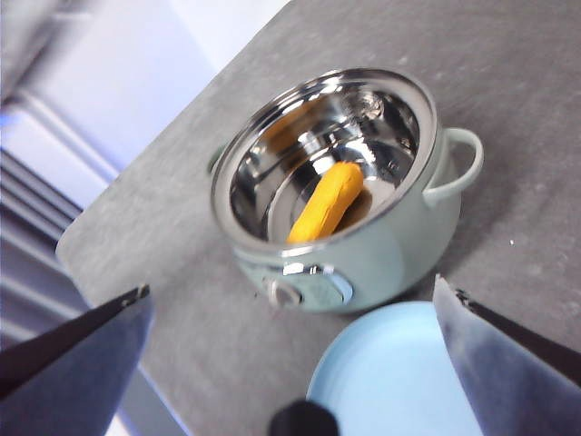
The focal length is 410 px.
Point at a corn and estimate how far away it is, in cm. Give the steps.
Position in the image: (339, 186)
Edge pixels: (311, 196), (341, 216)
Size in pixels = sqrt((341 - 311)^2 + (216 - 196)^2) = 36 px
True size ≈ 3.8 cm
Distance = focal length * true size / size in pixels = 410 * 3.8 / 36 = 43.3 cm
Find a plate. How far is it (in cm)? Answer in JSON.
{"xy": [386, 379], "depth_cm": 37.1}
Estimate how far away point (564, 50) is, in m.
0.52
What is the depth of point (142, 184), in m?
0.76
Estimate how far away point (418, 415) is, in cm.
34.3
